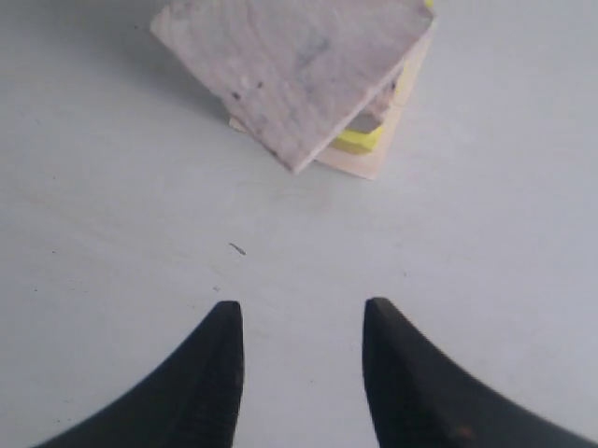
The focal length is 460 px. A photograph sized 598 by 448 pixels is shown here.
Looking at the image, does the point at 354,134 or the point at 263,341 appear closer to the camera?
the point at 354,134

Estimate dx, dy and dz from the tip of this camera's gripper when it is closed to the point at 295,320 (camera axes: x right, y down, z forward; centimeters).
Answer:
(-0.3, 4.7, 20.2)

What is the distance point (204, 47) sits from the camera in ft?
0.287

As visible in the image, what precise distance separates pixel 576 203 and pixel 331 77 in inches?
11.04

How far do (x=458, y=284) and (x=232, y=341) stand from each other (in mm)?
245

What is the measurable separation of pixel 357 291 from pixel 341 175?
8.1cm

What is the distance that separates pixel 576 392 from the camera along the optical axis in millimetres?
311

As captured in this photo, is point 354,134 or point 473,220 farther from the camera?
point 473,220

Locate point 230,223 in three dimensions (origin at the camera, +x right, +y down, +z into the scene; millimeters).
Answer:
(-47, 13, 320)

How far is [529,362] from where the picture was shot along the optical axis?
1.025ft

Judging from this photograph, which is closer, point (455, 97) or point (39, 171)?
point (455, 97)

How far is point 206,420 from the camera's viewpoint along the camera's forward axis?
0.080m

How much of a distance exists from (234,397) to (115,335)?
0.840 ft

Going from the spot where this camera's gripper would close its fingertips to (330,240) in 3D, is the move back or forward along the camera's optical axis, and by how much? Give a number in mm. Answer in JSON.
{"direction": "forward", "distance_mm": 196}

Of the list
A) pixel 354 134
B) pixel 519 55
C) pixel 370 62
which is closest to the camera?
pixel 370 62

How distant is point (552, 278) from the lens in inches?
12.11

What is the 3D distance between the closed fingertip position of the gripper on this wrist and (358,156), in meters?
0.133

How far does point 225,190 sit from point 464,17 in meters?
0.195

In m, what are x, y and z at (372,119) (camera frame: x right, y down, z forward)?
(0.021, -0.025, 0.132)

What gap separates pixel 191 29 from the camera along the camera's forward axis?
0.288ft

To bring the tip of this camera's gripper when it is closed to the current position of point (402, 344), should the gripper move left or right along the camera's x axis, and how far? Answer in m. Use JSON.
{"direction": "right", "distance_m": 0.019}

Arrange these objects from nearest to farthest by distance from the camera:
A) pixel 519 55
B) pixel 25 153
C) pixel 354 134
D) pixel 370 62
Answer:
pixel 370 62 < pixel 354 134 < pixel 519 55 < pixel 25 153

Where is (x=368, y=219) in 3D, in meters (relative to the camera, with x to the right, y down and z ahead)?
(0.048, 0.010, 0.314)

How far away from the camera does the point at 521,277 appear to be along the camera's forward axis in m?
0.309

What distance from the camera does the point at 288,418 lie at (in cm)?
32.7

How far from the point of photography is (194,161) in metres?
0.319

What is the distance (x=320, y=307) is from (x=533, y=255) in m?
0.145
